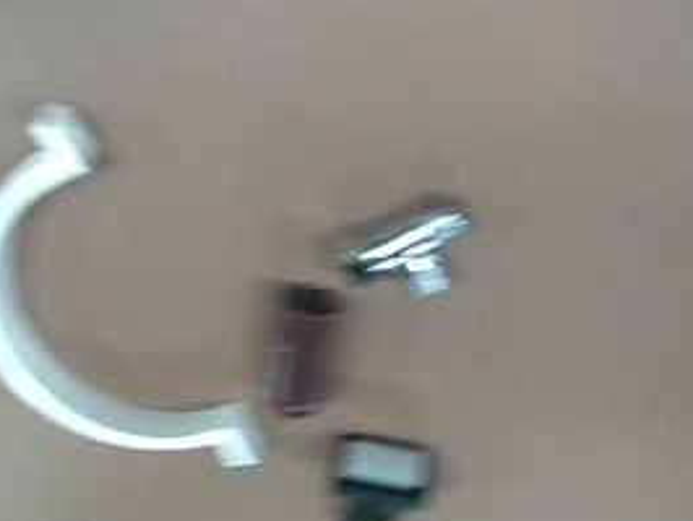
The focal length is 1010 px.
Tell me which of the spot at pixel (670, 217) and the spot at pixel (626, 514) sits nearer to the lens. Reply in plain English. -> Closer: the spot at pixel (670, 217)
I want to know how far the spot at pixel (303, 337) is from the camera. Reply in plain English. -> I'd say 48.6 centimetres.
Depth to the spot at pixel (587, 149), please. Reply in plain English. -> 45.4 centimetres or so.
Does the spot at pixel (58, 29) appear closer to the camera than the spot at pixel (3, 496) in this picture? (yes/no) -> yes
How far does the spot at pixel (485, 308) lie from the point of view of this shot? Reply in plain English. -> Close to 49.7 centimetres.
